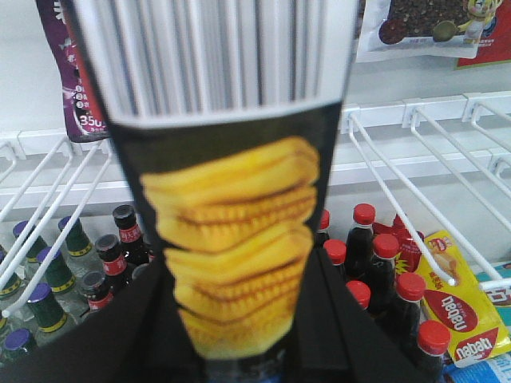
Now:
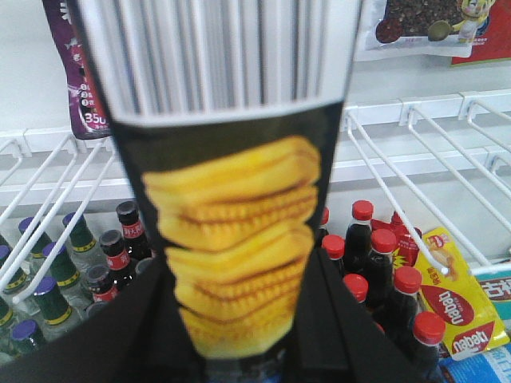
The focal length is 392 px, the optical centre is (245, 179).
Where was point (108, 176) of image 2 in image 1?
[105, 179]
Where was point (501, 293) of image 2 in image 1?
[504, 297]
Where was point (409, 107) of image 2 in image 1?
[412, 109]
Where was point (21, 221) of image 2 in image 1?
[15, 225]
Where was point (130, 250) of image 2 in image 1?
[127, 255]
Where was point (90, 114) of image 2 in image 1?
[85, 116]
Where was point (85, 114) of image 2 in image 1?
[80, 116]
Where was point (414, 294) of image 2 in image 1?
[418, 302]
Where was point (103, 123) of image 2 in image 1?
[98, 125]
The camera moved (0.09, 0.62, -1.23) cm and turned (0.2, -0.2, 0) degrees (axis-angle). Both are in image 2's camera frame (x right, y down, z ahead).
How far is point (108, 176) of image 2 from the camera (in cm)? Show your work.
Same point in image 1: (105, 179)
Lens distortion: small
With the camera's turn undone = (105, 179) rotated by (-0.2, 0.2, 0) degrees = (107, 180)
Disparity in y = 180 - 176 = 4 px, too small to triangulate
Estimated depth ≈ 60.0 cm
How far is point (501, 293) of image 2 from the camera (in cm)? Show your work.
Same point in image 1: (504, 297)
Lens distortion: small
With the camera's turn undone = (504, 297) rotated by (-0.2, 0.2, 0) degrees = (506, 299)
Disparity in y = 299 - 293 = 6 px, too small to triangulate
Estimated depth ≈ 64.7 cm
